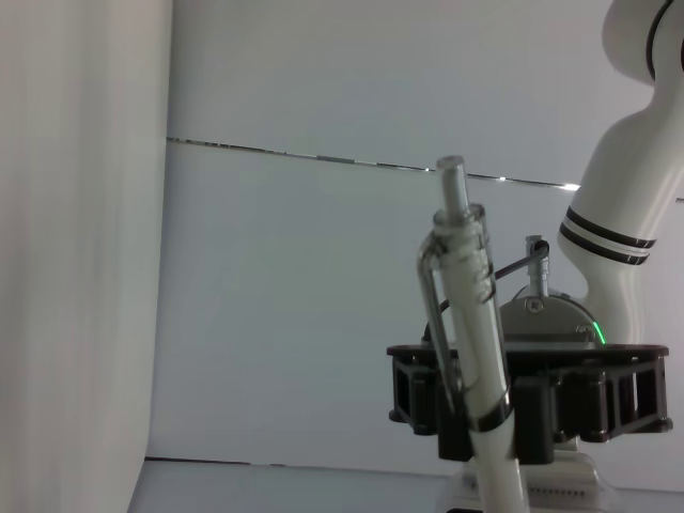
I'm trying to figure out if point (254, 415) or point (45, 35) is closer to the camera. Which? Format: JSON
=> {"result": "point (45, 35)"}
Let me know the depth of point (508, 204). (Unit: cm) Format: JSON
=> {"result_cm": 75.0}
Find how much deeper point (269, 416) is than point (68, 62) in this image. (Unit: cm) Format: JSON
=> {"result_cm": 45.0}
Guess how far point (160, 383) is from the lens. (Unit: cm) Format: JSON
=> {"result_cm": 79.4}
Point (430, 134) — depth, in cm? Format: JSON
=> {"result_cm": 72.0}
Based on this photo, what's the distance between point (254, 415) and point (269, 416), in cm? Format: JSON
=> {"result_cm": 1.9}
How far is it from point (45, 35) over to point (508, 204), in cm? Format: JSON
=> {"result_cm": 54.6}
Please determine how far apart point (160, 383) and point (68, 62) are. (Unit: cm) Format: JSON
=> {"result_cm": 51.3}
